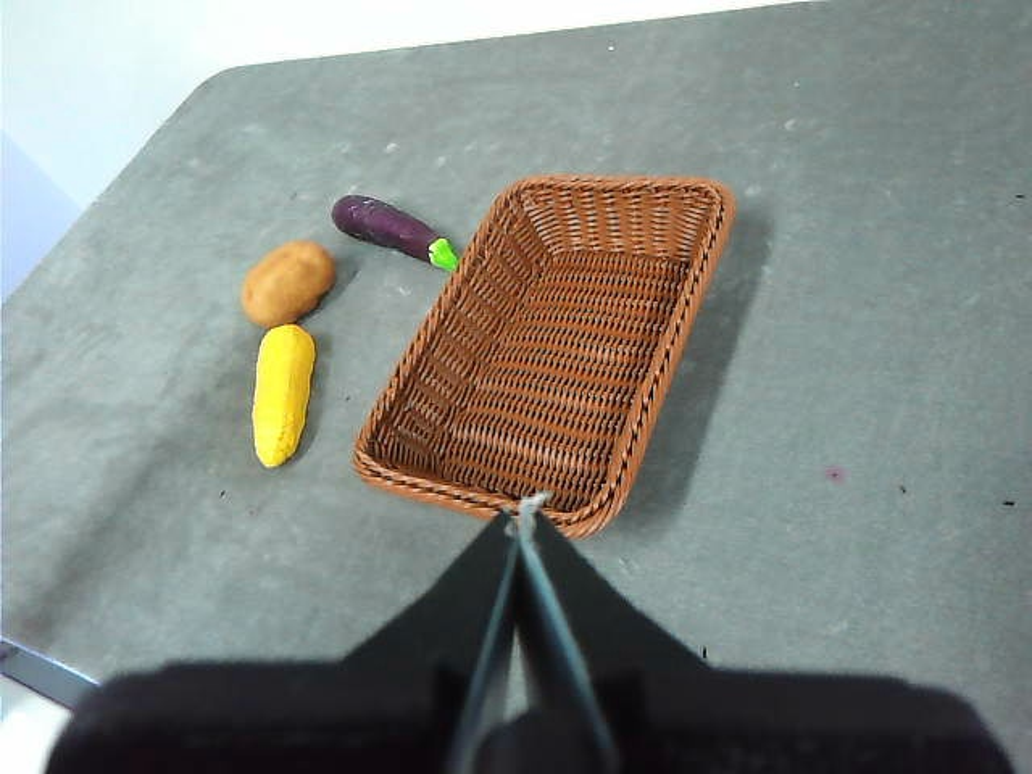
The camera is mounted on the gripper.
Prompt: Which way must the camera pan, left or right, for the tan potato to arrive at the middle of the frame?
Options: right | left
Response: left

Prompt: Claim one says the wicker basket @ column 528, row 386 is the smaller object; claim two says the tan potato is the smaller object. Which is right, claim one or claim two?
Options: claim two | claim one
Response: claim two

